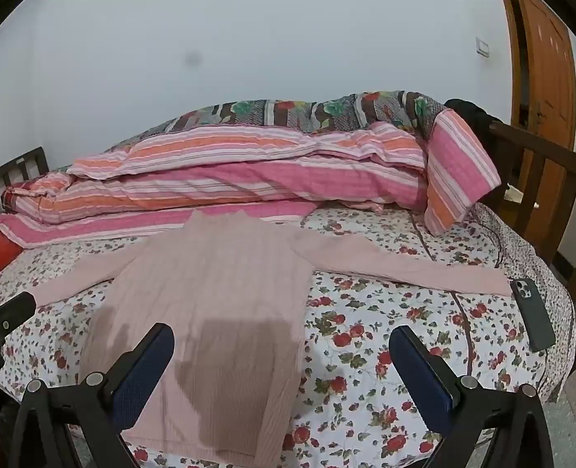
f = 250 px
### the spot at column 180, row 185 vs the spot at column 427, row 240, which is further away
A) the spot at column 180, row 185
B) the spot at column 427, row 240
A

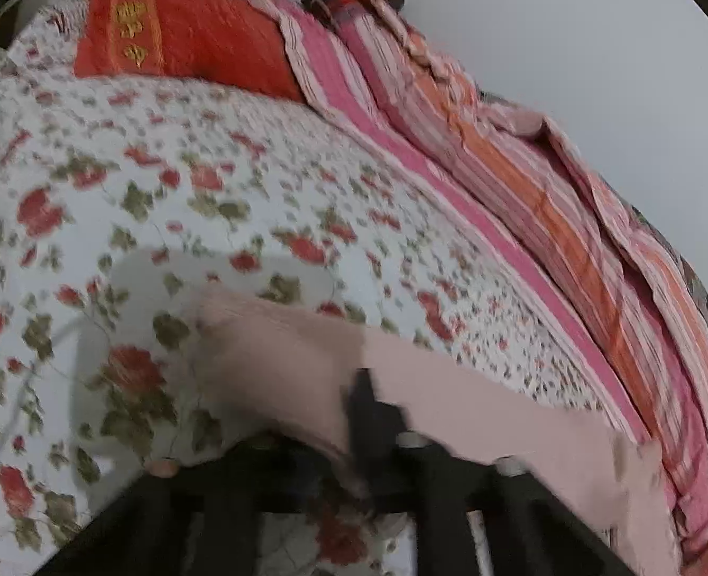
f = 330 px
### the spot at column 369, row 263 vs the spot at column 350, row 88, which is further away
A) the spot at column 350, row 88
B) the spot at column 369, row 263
A

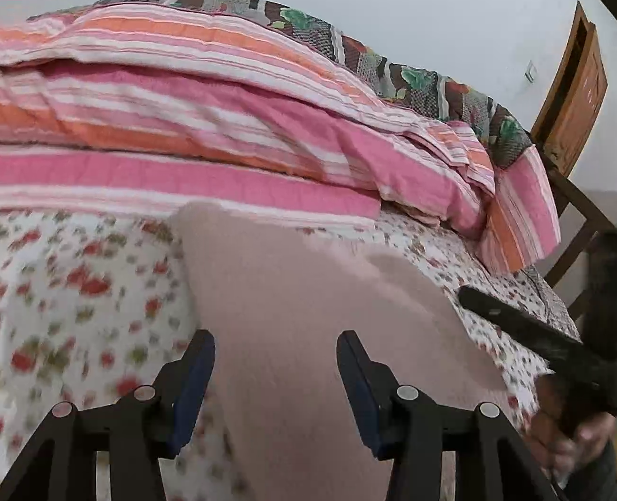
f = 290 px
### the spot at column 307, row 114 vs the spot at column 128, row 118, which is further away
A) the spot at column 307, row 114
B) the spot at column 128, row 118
A

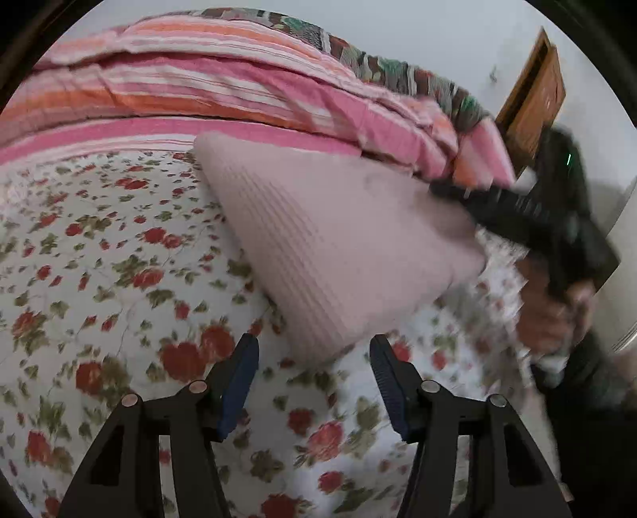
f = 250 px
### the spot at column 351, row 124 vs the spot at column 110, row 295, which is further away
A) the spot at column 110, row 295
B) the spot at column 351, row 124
B

